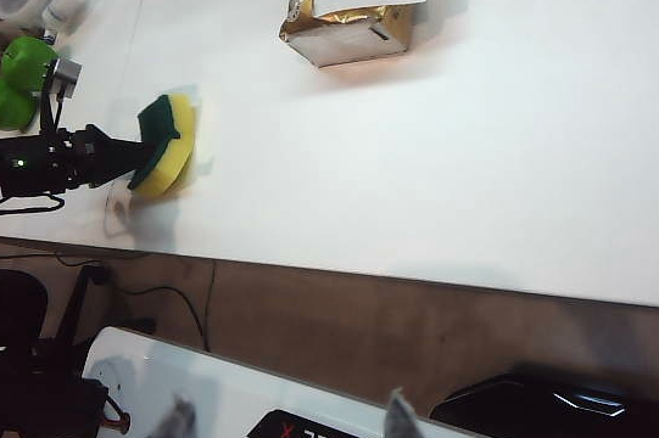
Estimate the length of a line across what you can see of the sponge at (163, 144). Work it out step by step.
Physical size ~ 11.4 cm
Edge pixels: (156, 196), (171, 93)
Size in the image = sqrt((171 - 156)**2 + (196 - 93)**2) = 104 px
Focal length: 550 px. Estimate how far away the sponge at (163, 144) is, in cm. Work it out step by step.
Distance = focal length * physical size / size in the image = 550 * 11.4 / 104 = 60.3 cm
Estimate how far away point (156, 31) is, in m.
0.709
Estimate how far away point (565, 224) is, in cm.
32.7
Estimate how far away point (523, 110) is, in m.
0.363
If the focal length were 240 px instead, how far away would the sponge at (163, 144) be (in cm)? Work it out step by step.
Distance = focal length * physical size / size in the image = 240 * 11.4 / 104 = 26.3 cm
